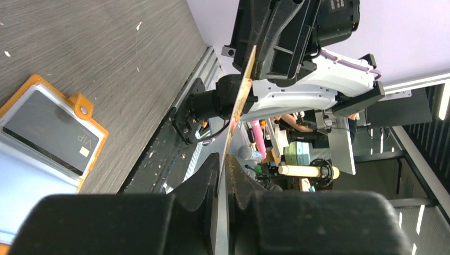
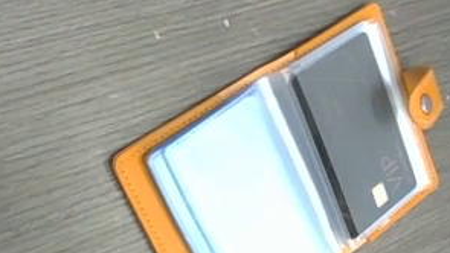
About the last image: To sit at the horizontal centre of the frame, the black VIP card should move left.
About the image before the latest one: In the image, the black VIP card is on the left.
